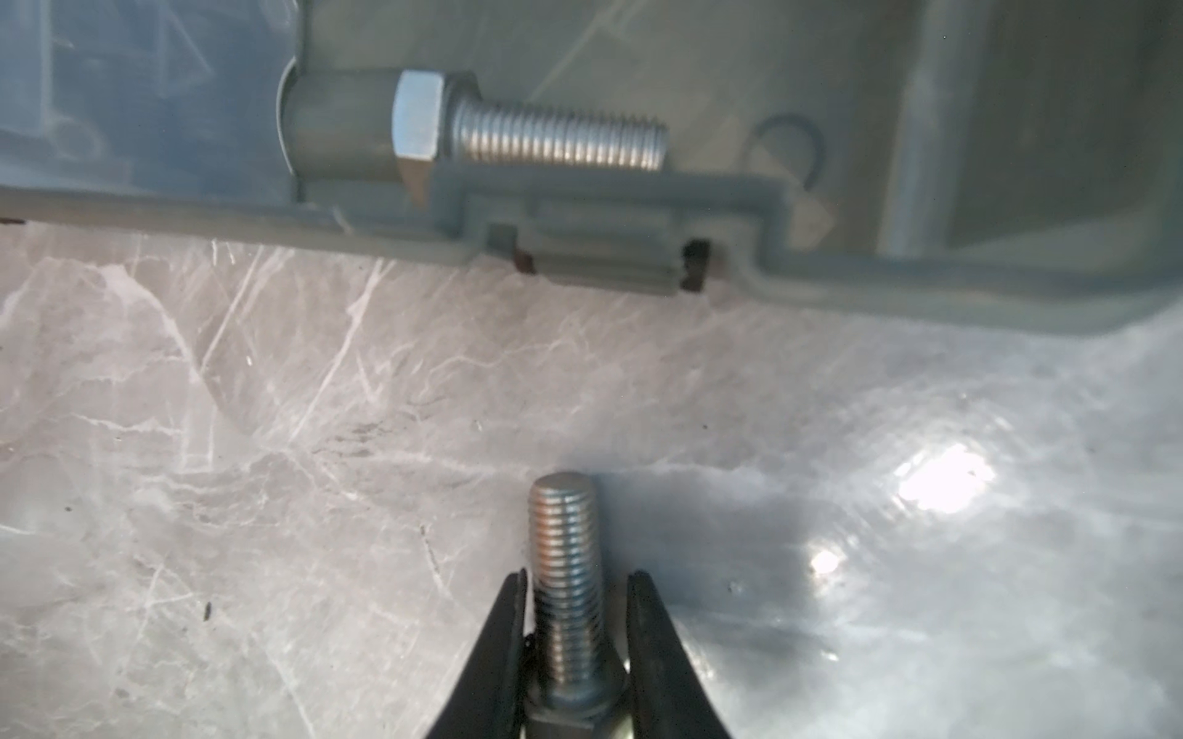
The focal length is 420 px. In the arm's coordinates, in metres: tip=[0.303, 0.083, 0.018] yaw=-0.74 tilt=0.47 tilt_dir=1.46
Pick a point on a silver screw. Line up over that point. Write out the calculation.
Silver screw: at (581, 673)
Going straight down, the gripper lands at: (573, 596)
Error right in the image ≈ 0.004 m
Error up in the image ≈ -0.009 m
Image right, in the arm's axes = (cos(yaw), sin(yaw)) = (cos(-0.74), sin(-0.74)) = (0.738, -0.674)
Image up, in the arm's axes = (-sin(yaw), cos(yaw)) = (0.674, 0.738)
Move = error right * image right + error up * image up = 0.004 * (0.738, -0.674) + (-0.009) * (0.674, 0.738) = (-0.003, -0.009) m
Goal = tip + move = (0.303, 0.083) + (-0.003, -0.009) = (0.300, 0.074) m
Length of the move = sqrt((-0.003)^2 + (-0.009)^2) = 0.009 m
Lined up before moving (within 0.02 m)? 0.009 < 0.02, so yes
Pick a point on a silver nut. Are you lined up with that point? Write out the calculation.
Silver nut: at (425, 93)
Going straight down, the gripper lands at: (573, 596)
Error right in the image ≈ -0.020 m
Error up in the image ≈ 0.095 m
Image right, in the arm's axes = (cos(yaw), sin(yaw)) = (cos(-0.74), sin(-0.74)) = (0.738, -0.674)
Image up, in the arm's axes = (-sin(yaw), cos(yaw)) = (0.674, 0.738)
Move = error right * image right + error up * image up = -0.020 * (0.738, -0.674) + 0.095 * (0.674, 0.738) = (0.049, 0.084) m
Goal = tip + move = (0.303, 0.083) + (0.049, 0.084) = (0.352, 0.167) m
Length of the move = sqrt(0.049^2 + 0.084^2) = 0.097 m
Lined up (within 0.02 m)? 0.097 >= 0.02, so no
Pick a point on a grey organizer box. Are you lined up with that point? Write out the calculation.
Grey organizer box: at (889, 78)
Going straight down, the gripper lands at: (573, 596)
Error right in the image ≈ 0.058 m
Error up in the image ≈ 0.099 m
Image right, in the arm's axes = (cos(yaw), sin(yaw)) = (cos(-0.74), sin(-0.74)) = (0.738, -0.674)
Image up, in the arm's axes = (-sin(yaw), cos(yaw)) = (0.674, 0.738)
Move = error right * image right + error up * image up = 0.058 * (0.738, -0.674) + 0.099 * (0.674, 0.738) = (0.110, 0.034) m
Goal = tip + move = (0.303, 0.083) + (0.110, 0.034) = (0.413, 0.117) m
Length of the move = sqrt(0.110^2 + 0.034^2) = 0.115 m
Lined up (within 0.02 m)? 0.115 >= 0.02, so no
